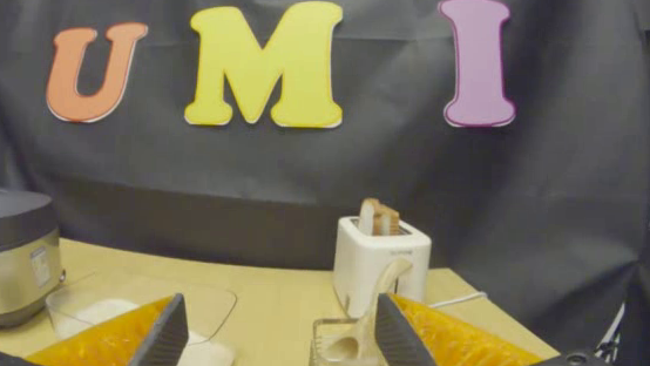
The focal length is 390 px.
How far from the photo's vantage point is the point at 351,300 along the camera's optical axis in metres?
0.587

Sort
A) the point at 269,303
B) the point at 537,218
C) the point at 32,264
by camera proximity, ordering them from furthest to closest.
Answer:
the point at 537,218 > the point at 269,303 > the point at 32,264

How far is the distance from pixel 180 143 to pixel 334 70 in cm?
39.2

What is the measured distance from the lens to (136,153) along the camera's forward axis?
842 millimetres

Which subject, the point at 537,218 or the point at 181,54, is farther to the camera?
the point at 181,54

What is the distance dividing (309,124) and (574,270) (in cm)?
67.7

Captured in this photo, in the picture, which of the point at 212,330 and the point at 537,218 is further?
the point at 537,218

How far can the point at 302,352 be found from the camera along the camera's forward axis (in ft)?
1.551

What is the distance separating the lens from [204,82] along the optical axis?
822mm

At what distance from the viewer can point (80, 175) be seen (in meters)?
0.860

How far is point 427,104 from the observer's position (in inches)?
29.37

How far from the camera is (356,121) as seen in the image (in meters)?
0.773

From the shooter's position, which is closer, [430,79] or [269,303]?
[269,303]

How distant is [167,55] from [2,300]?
733mm

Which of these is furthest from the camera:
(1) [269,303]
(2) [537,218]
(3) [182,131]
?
(3) [182,131]

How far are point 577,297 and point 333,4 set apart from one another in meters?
0.907

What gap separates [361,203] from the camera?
0.794 m

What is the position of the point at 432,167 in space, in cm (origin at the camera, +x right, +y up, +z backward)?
(22.0, 3.5, -76.8)

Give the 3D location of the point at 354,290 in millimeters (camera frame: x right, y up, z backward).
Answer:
(50, -189, -581)

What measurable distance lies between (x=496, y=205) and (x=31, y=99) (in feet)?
4.203

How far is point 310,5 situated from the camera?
77.8cm

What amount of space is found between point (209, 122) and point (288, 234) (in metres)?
0.329

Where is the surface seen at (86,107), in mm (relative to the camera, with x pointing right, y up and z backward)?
(-627, 224, -862)
